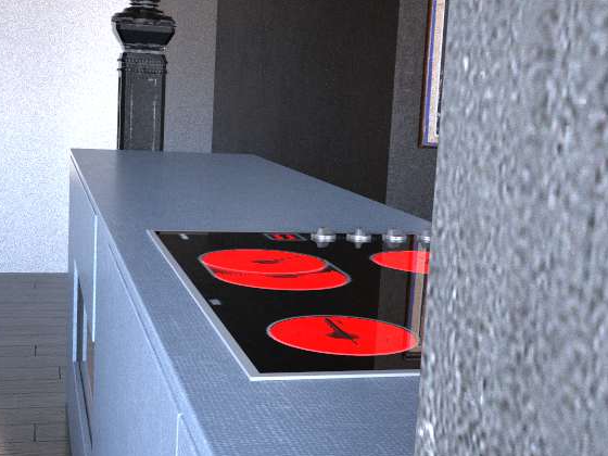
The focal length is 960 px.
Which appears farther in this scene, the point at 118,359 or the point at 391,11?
the point at 391,11

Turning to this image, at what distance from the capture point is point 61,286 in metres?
4.93

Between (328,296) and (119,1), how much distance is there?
14.2 ft

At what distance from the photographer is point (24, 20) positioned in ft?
16.4

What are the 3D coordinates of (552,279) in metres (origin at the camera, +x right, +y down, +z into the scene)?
(0.05, 0.01, 0.19)

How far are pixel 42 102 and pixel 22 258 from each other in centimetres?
85

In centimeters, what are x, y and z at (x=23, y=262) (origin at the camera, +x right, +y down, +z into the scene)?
(-152, 19, 519)

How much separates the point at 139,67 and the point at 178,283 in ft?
7.50

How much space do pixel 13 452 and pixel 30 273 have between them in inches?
101

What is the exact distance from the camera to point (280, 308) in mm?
1021

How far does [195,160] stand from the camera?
9.53ft

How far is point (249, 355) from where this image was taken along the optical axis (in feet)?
2.75

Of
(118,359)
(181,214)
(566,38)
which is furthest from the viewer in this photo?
(181,214)

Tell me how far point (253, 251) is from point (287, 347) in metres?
0.50

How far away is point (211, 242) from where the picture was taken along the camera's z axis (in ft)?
4.65

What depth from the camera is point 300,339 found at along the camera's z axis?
0.90m

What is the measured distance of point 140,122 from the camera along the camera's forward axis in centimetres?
333

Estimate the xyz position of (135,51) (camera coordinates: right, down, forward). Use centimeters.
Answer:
(-58, -60, 330)

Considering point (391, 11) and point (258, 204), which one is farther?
point (391, 11)

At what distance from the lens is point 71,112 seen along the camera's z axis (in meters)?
5.14

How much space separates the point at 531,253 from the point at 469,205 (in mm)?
32

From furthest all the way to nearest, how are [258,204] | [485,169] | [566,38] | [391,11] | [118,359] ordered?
[391,11]
[258,204]
[118,359]
[485,169]
[566,38]

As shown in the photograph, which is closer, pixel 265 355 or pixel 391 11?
pixel 265 355
